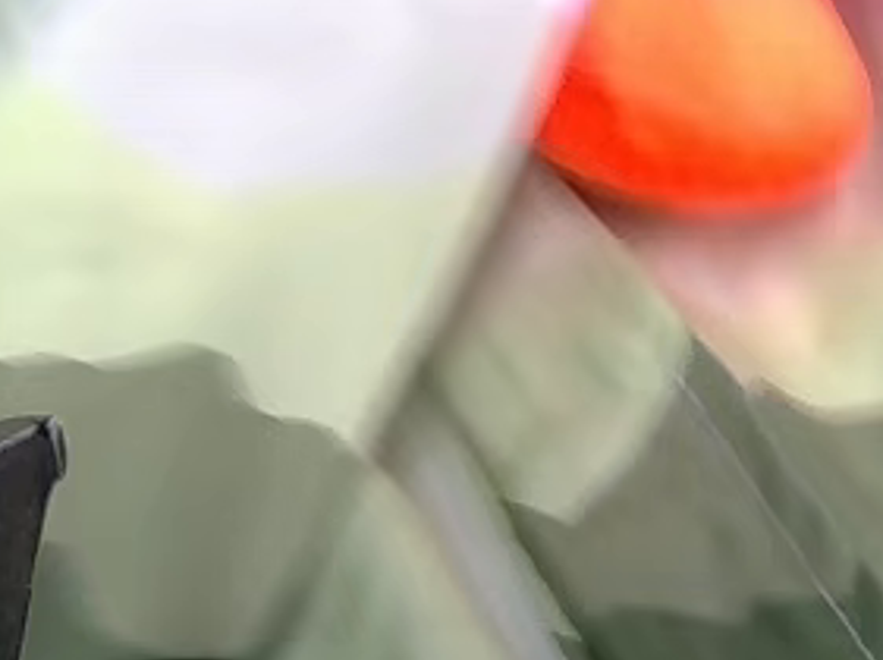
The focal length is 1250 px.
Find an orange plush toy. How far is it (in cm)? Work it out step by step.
Position in the image: (718, 99)
Edges: (572, 38), (868, 122)
Span in pixels = sqrt((868 - 572)**2 + (122 - 38)**2) = 308 px
Actual span ~ 5.1 cm
Depth = focal length * actual span / span in pixels = 1250 * 5.1 / 308 = 20.7 cm
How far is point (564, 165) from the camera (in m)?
0.218
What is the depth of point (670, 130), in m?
0.205
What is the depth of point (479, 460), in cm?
19.1
